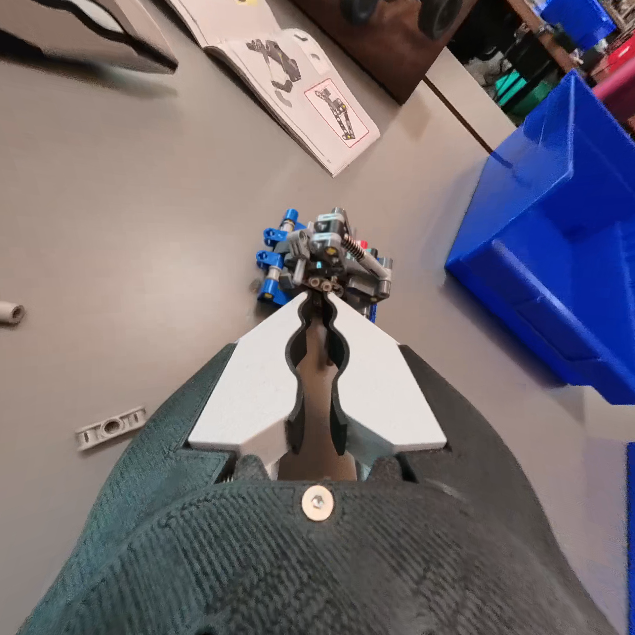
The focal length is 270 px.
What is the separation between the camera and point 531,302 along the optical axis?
209 millimetres

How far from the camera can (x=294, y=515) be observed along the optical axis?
48 millimetres

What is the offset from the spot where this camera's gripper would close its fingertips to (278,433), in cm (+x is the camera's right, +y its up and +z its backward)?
(-1.0, -4.4, 8.4)

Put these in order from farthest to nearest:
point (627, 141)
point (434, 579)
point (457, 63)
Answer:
point (457, 63), point (627, 141), point (434, 579)

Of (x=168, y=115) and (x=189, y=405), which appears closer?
(x=189, y=405)

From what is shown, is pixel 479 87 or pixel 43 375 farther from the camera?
pixel 479 87

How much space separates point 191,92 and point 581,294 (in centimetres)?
46.3

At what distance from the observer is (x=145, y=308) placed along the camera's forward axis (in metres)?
0.131

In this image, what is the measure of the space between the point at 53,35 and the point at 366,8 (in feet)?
0.893

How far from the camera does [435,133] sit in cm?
33.0

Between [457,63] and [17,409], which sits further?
[457,63]

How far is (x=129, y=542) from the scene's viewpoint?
0.146 feet

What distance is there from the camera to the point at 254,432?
0.215 ft

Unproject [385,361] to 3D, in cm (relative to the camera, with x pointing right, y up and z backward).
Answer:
(2.2, -1.4, -8.7)

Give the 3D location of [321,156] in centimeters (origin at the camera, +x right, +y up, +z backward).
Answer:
(0.3, 13.2, -21.9)

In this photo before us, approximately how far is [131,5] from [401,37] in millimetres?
251

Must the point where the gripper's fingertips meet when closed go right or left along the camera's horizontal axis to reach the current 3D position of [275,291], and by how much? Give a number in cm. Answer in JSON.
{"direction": "left", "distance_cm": 2.2}

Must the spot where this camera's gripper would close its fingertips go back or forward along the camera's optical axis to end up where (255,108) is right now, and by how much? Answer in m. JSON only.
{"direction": "forward", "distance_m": 0.055}

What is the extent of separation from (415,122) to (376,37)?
9.0 cm

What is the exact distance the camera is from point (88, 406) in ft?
0.361

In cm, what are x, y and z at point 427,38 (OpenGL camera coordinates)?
(10.8, 27.4, -26.1)

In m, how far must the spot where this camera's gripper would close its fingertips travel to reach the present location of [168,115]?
0.151

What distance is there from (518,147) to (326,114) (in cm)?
21.3

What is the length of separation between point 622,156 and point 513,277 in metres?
0.299

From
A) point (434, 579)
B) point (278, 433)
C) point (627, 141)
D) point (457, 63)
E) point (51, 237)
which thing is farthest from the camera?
point (457, 63)

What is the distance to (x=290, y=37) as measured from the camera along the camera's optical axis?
235 mm

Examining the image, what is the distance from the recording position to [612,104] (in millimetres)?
337
